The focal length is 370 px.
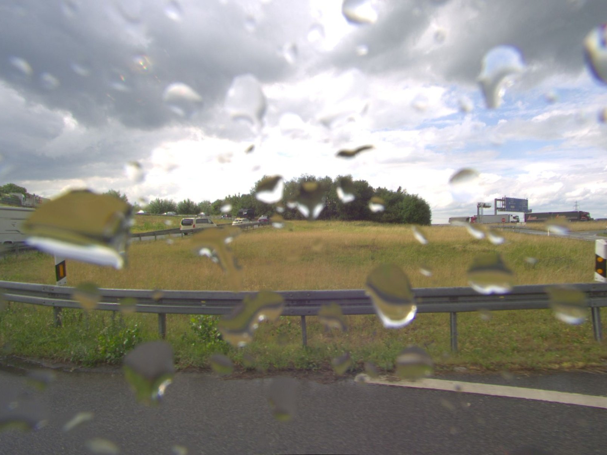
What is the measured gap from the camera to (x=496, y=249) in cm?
2633

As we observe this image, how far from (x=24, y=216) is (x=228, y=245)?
13.0 meters

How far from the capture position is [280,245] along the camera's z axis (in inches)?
1182

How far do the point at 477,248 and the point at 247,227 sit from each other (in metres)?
30.3

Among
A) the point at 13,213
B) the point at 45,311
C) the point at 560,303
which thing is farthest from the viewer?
the point at 13,213

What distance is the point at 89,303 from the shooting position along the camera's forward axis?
5.40 m

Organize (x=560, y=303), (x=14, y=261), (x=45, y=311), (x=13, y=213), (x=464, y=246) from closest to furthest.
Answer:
(x=560, y=303), (x=45, y=311), (x=14, y=261), (x=13, y=213), (x=464, y=246)

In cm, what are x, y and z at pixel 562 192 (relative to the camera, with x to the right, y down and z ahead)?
(471, -61, 662)

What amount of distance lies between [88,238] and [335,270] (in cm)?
1748

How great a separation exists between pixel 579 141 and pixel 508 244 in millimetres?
25797

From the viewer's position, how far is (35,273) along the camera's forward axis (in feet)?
45.8

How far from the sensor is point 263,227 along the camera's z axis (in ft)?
178

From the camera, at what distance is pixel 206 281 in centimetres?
1269

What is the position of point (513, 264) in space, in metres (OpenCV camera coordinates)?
(11.63, 1.98, 20.25)

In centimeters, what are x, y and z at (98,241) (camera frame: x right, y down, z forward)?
(-1455, 97, 2690)

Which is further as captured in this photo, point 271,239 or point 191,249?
point 271,239

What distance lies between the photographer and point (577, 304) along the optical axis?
474cm

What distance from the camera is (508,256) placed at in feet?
75.8

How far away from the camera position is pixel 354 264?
72.0ft

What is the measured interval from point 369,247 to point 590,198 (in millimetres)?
22039

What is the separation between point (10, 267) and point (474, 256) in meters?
25.1

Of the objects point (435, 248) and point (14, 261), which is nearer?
point (14, 261)
